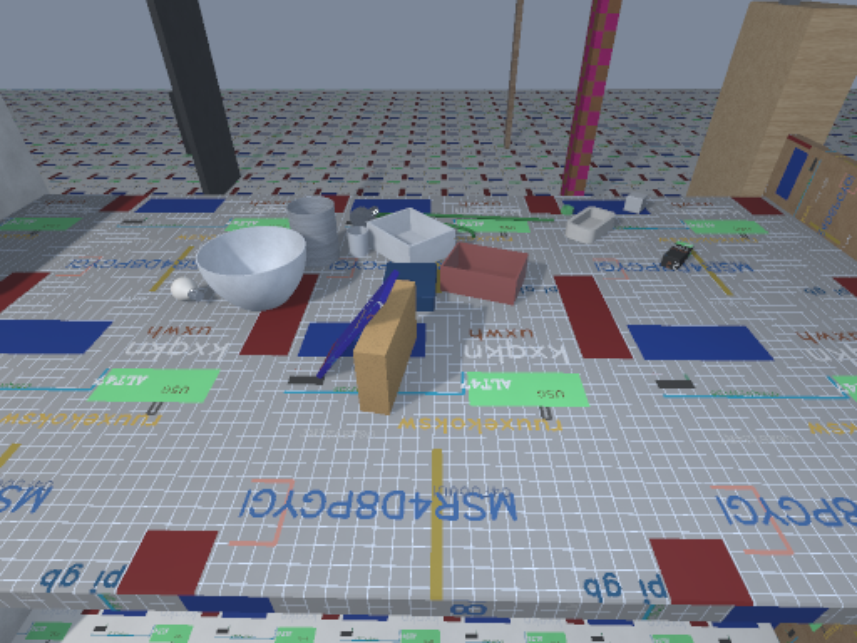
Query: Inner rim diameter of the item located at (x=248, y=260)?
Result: 5.0 in
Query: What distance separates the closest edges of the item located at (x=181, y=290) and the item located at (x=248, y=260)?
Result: 0.7 in
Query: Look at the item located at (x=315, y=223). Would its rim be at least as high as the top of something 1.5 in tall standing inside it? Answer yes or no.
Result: yes
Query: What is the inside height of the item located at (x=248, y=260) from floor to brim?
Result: 2.7 in
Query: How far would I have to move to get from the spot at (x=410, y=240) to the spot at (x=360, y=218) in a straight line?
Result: 3.6 in
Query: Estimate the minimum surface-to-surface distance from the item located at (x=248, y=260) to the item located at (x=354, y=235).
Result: 3.5 in
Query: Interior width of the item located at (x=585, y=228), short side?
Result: 1.4 in
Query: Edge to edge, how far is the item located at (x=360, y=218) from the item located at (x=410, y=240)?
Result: 1.3 in
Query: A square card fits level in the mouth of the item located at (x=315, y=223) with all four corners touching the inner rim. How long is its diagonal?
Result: 2.5 in
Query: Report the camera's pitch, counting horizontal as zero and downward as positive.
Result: 37 degrees
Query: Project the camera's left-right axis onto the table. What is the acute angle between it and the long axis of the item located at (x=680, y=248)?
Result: 48 degrees
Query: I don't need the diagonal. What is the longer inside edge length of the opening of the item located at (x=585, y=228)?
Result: 3.0 in
